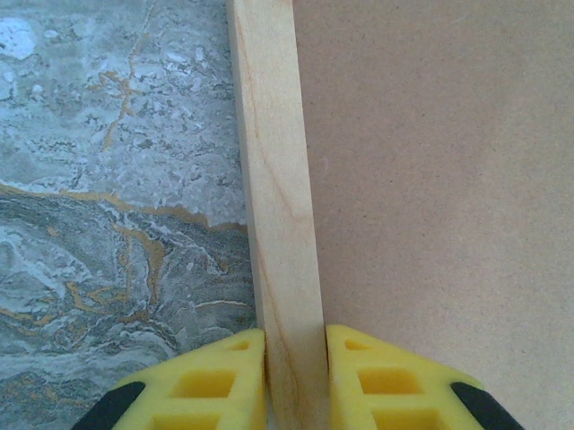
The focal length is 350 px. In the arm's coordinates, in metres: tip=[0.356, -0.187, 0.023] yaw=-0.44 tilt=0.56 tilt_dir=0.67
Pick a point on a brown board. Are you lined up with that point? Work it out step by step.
Brown board: pixel (439, 102)
Where the gripper would land: (296, 347)
Error right in the image ≈ 0.049 m
Error up in the image ≈ 0.072 m
Image right, in the arm's axes = (cos(yaw), sin(yaw)) = (cos(-0.44), sin(-0.44)) = (0.905, -0.426)
Image up, in the arm's axes = (-sin(yaw), cos(yaw)) = (0.426, 0.905)
Move = error right × image right + error up × image up = 0.049 × (0.905, -0.426) + 0.072 × (0.426, 0.905) = (0.075, 0.044) m
New position = tip + move = (0.356, -0.187) + (0.075, 0.044) = (0.431, -0.143) m
Distance to move = √(0.075² + 0.044²) = 0.087 m
Lined up (within 0.02 m)? 0.087 ≥ 0.02, so no
